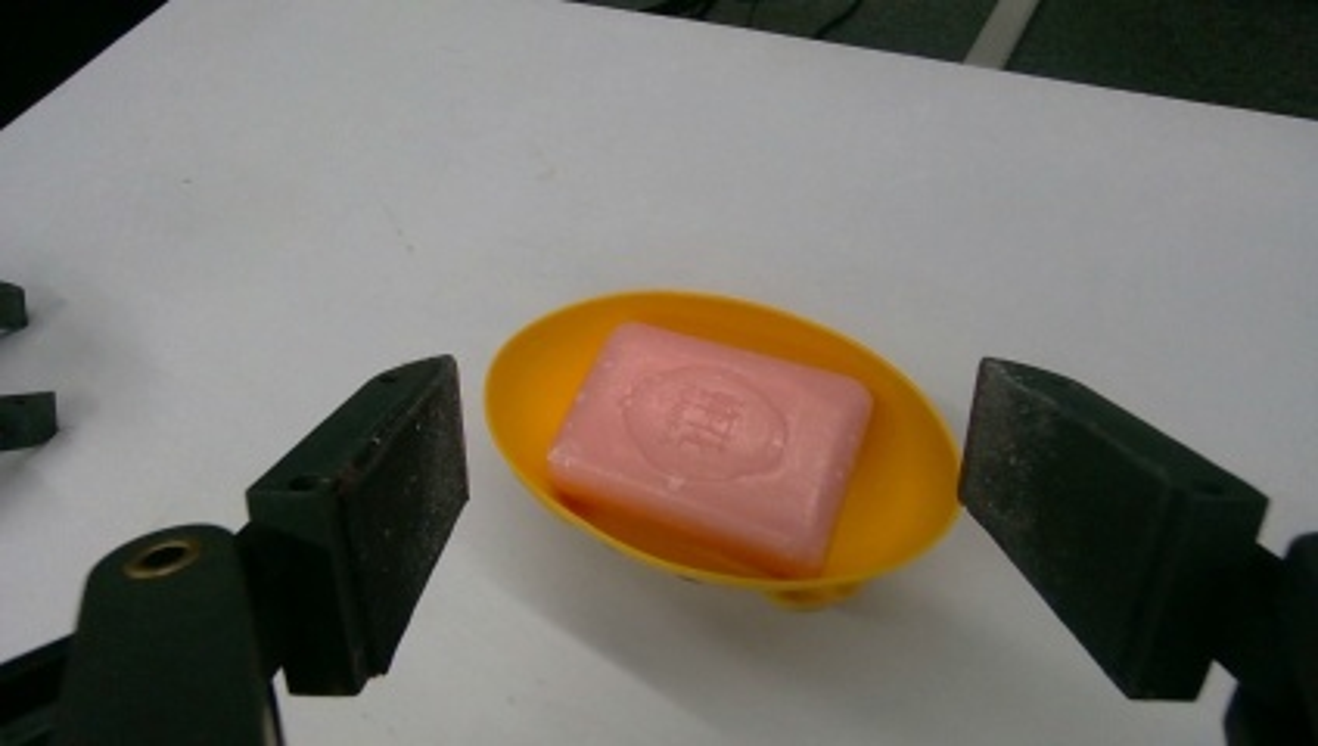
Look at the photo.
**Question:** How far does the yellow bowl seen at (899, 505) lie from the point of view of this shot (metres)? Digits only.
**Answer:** 0.167

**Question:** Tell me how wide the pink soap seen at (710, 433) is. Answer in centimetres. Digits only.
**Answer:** 7.2

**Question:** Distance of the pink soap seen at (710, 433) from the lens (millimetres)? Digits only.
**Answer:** 171

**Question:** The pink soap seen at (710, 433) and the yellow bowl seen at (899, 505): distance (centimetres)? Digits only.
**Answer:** 5.0

